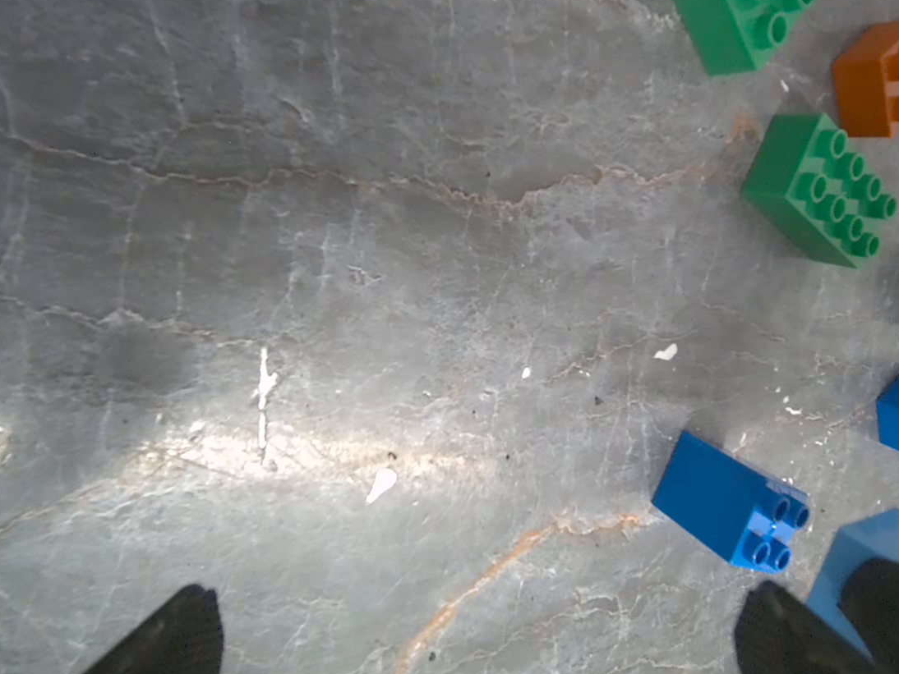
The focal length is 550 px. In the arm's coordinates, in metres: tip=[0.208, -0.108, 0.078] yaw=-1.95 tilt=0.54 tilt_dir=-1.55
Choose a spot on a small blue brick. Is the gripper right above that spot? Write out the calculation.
Small blue brick: at (740, 510)
Spot straight below the gripper: (351, 425)
Offset right in the picture ~ 0.128 m
Offset up in the picture ~ -0.047 m
Picture right, in the arm's axes = (cos(yaw), sin(yaw)) = (cos(-1.95), sin(-1.95)) = (-0.370, -0.929)
Picture up, in the arm's axes = (-sin(yaw), cos(yaw)) = (0.929, -0.370)
Move = offset right * picture right + offset up * picture up = 0.128 * (-0.370, -0.929) + (-0.047) * (0.929, -0.370) = (-0.091, -0.102) m
Target = tip + move = (0.208, -0.108) + (-0.091, -0.102) = (0.117, -0.210) m
Length of the move = sqrt((-0.091)**2 + (-0.102)**2) = 0.137 m
Lined up (within 0.02 m)? 0.137 >= 0.02, so no
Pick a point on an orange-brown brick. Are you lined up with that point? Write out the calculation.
Orange-brown brick: at (888, 79)
Spot straight below the gripper: (351, 425)
Offset right in the picture ~ 0.205 m
Offset up in the picture ~ 0.093 m
Picture right, in the arm's axes = (cos(yaw), sin(yaw)) = (cos(-1.95), sin(-1.95)) = (-0.370, -0.929)
Picture up, in the arm's axes = (-sin(yaw), cos(yaw)) = (0.929, -0.370)
Move = offset right * picture right + offset up * picture up = 0.205 * (-0.370, -0.929) + 0.093 * (0.929, -0.370) = (0.011, -0.225) m
Target = tip + move = (0.208, -0.108) + (0.011, -0.225) = (0.219, -0.333) m
Length of the move = sqrt(0.011**2 + (-0.225)**2) = 0.225 m
Lined up (within 0.02 m)? 0.225 >= 0.02, so no
